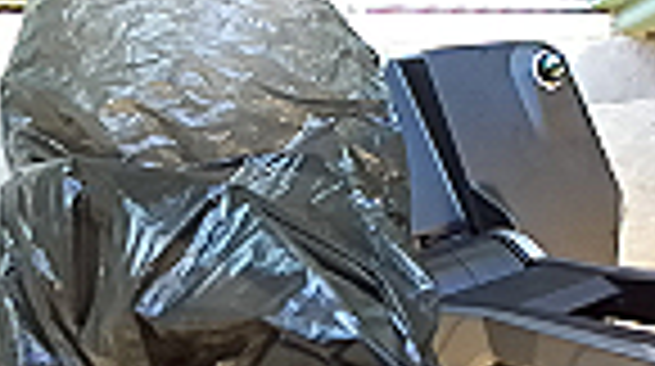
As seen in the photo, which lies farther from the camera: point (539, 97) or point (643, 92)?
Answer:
point (643, 92)
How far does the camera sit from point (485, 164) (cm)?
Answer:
52.6
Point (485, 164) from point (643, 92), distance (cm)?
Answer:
85.5
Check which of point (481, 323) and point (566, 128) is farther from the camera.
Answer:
point (566, 128)
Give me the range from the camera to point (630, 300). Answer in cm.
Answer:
28.6
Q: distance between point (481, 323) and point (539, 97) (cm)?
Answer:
41.9
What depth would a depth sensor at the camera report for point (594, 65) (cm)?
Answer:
103.6
